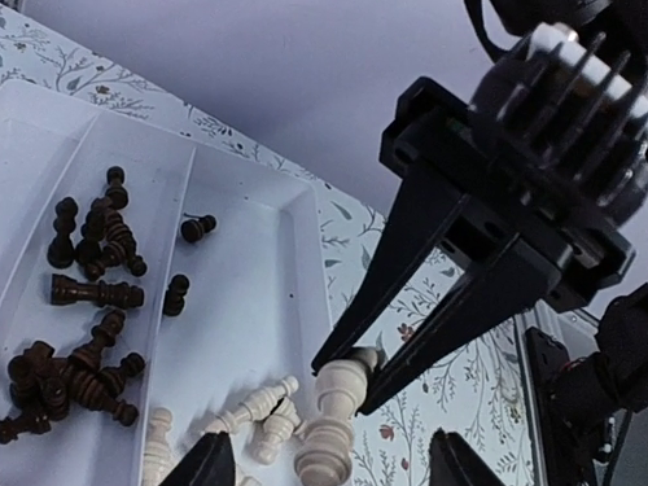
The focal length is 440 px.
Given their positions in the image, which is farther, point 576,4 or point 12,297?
point 12,297

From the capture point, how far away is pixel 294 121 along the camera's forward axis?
1.532 feet

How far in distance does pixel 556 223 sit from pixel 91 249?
0.24 m

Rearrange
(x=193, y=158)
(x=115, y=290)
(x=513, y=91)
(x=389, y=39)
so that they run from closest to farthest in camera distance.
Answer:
(x=513, y=91) → (x=115, y=290) → (x=193, y=158) → (x=389, y=39)

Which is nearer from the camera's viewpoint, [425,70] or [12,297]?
[12,297]

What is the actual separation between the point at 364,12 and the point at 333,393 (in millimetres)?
379

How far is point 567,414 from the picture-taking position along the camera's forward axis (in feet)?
1.16

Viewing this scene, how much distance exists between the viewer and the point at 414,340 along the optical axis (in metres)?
0.14

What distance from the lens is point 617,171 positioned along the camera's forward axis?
0.06m

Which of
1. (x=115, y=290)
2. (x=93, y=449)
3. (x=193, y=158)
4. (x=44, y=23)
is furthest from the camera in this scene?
(x=44, y=23)

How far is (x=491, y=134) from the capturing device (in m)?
0.07

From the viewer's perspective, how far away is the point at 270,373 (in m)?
0.26

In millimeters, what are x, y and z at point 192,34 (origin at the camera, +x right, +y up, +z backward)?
(-144, 225, -429)

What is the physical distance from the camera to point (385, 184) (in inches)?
19.41

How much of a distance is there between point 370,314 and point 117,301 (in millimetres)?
156

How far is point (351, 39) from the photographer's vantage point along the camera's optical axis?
16.14 inches

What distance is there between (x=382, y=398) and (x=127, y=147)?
0.27 metres

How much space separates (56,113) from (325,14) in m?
0.27

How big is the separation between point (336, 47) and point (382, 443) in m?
0.36

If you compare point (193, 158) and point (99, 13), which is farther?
point (99, 13)

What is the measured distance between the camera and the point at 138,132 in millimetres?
310

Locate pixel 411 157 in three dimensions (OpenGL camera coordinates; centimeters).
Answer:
(2.9, 2.8, -14.3)

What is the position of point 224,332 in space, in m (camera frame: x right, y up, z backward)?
(-0.061, -0.055, -0.265)
